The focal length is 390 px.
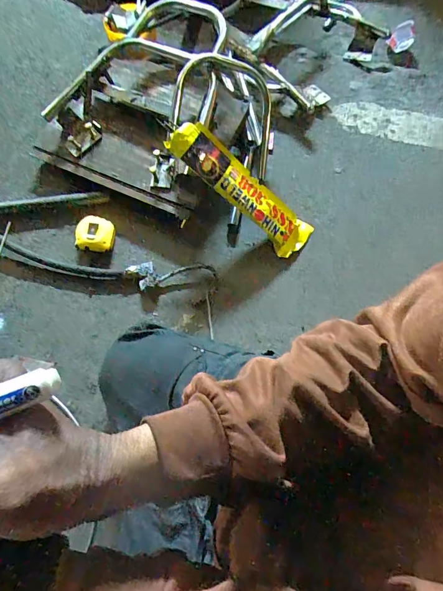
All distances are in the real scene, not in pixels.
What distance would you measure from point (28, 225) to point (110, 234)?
0.574 ft

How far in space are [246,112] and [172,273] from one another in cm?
35.9

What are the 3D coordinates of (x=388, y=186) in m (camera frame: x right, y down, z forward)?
(0.373, -0.244, 0.863)

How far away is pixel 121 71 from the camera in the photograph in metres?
0.814

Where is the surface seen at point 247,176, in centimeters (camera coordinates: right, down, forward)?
(4.9, -22.0, 71.7)

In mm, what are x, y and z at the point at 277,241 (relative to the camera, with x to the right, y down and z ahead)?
(107, -105, 745)

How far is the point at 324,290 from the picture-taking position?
757 mm

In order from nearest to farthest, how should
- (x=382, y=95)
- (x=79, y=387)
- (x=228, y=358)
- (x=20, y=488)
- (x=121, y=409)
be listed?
1. (x=20, y=488)
2. (x=228, y=358)
3. (x=121, y=409)
4. (x=79, y=387)
5. (x=382, y=95)

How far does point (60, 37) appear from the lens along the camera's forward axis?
0.954 m

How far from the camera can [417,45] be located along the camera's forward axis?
1009mm

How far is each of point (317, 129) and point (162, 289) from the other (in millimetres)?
510

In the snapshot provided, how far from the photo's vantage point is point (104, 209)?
77.9cm

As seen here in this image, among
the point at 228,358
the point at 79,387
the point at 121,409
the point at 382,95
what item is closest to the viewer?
the point at 228,358

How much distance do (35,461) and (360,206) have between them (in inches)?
32.42

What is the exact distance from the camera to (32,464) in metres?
0.167

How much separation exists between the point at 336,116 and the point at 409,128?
0.170m

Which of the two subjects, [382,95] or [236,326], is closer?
[236,326]

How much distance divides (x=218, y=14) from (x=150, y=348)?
67.7 cm

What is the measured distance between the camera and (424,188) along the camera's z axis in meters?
0.865

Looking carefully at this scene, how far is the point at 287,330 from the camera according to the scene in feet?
2.402

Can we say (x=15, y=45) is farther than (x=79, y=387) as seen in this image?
Yes

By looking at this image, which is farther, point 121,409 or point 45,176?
point 45,176

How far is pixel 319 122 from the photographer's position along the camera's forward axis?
876 mm
